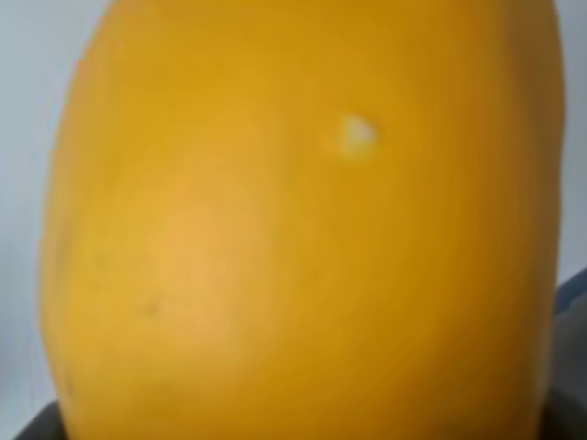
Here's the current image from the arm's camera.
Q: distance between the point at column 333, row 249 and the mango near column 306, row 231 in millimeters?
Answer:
3
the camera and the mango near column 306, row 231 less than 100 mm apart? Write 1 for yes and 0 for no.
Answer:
1
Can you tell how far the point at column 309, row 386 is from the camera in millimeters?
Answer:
77
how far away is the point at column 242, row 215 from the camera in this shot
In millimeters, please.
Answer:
74
